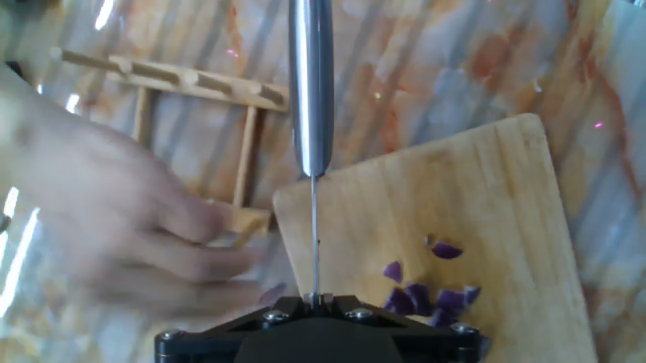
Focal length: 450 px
Seen from the camera, the point at (x=621, y=21) lies at a depth of 385 mm.
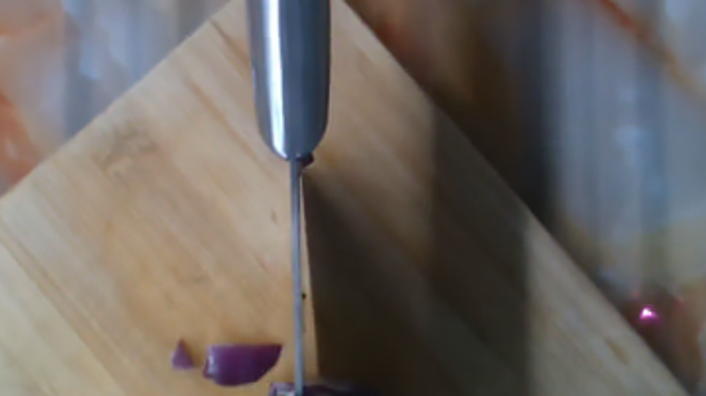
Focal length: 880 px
Seen from the camera, the point at (x=397, y=322) lies at a depth of 293 mm.
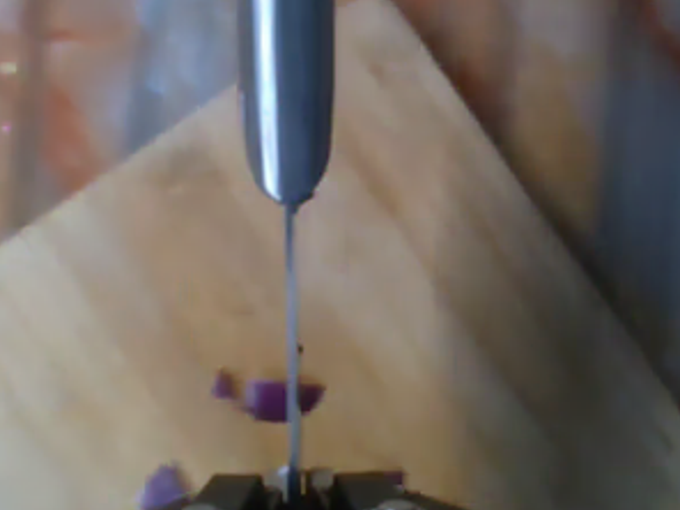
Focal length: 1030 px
Seen from the camera, the point at (x=559, y=122) lies at a depth of 348 mm.
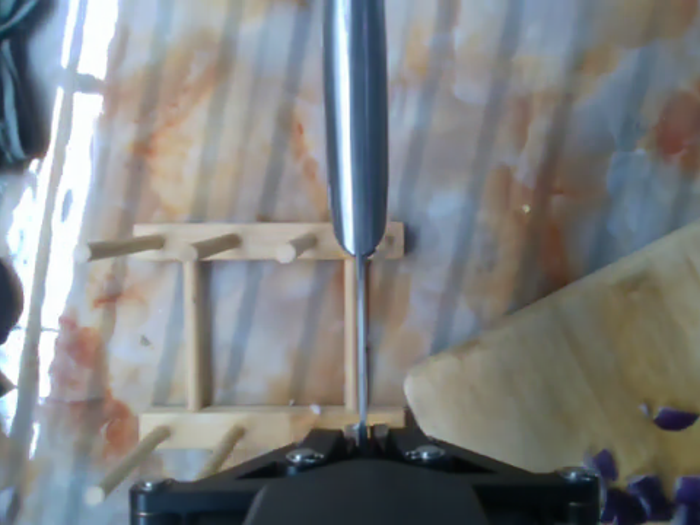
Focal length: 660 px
Seen from the camera, the point at (x=502, y=419) lies at a depth of 381 mm.
